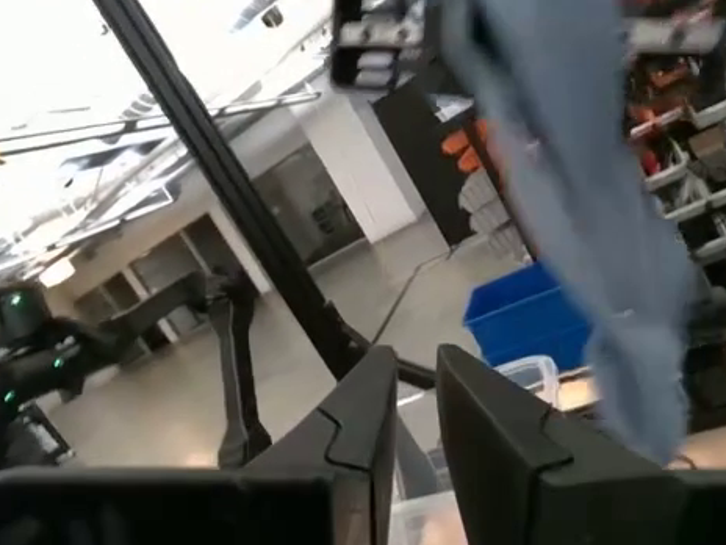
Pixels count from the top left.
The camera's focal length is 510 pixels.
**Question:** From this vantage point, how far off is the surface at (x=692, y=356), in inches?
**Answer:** I'd say 20.6 inches.

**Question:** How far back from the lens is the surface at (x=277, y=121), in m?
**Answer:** It's about 5.528 metres away.

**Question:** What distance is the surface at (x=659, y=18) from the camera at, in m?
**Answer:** Around 0.217 metres.

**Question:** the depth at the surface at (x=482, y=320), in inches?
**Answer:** Somewhere near 89.7 inches.

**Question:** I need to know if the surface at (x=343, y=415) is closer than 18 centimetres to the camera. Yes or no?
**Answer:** yes

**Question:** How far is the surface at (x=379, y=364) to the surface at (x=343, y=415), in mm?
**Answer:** They're about 23 millimetres apart.

